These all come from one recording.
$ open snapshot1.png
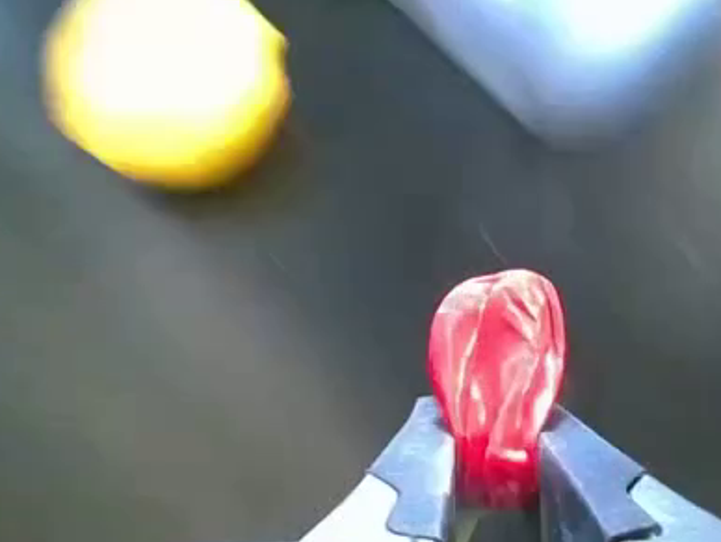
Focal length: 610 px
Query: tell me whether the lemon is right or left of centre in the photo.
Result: left
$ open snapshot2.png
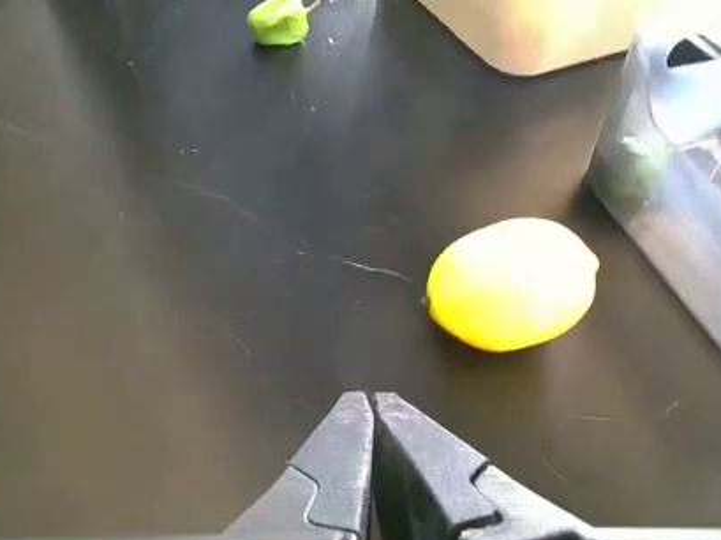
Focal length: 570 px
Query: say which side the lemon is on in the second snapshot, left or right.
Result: right
